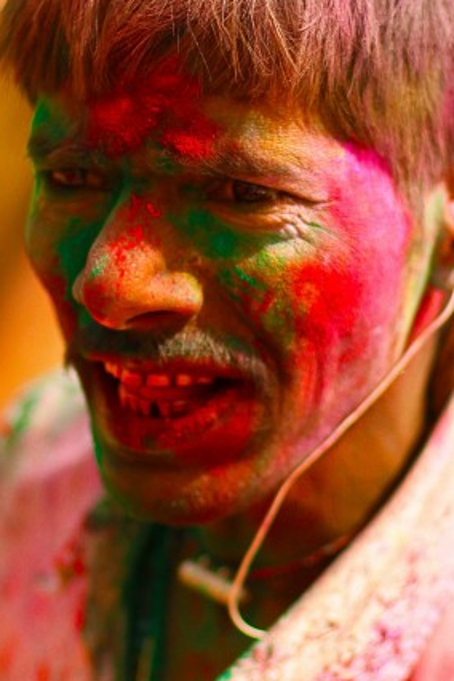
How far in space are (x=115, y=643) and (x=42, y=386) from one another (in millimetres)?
444

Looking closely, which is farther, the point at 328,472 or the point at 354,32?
the point at 328,472

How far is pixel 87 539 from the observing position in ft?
5.68

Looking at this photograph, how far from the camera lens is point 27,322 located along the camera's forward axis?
12.2 ft

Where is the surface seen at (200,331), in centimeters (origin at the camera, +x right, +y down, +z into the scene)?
(-3, -1, 132)

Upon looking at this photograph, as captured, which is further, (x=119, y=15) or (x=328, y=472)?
(x=328, y=472)

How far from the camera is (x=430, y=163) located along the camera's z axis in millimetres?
1372

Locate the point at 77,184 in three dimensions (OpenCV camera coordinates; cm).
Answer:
(-15, -16, 137)

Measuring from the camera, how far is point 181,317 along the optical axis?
1310 millimetres

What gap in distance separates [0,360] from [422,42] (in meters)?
2.57

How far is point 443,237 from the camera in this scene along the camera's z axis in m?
1.42

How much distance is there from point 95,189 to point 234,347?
8.4 inches

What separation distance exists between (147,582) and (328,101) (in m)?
0.71

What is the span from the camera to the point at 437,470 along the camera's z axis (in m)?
1.47

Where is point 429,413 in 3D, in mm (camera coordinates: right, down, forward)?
(231, 83, 1568)

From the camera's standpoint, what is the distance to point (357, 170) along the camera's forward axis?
4.30ft

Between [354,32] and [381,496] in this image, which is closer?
[354,32]

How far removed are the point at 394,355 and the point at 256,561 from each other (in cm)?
32

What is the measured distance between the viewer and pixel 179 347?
1.31 m

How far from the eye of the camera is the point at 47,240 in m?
1.40

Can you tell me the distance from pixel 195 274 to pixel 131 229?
0.07 metres
